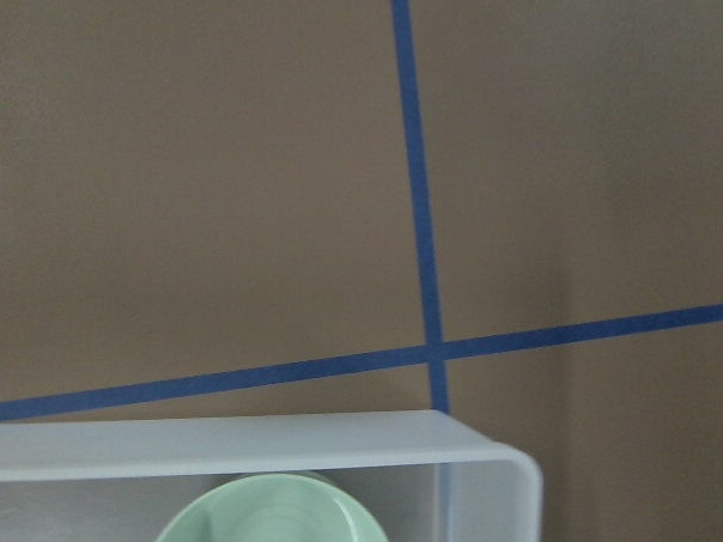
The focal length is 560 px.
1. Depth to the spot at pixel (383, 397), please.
Approximately 11.9 in.
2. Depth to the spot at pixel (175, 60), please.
Approximately 11.5 in.
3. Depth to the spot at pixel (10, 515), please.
Approximately 11.1 in.
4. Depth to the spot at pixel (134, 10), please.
Approximately 11.5 in.
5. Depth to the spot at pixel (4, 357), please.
Approximately 11.2 in.
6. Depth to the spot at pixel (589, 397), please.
Approximately 12.5 in.
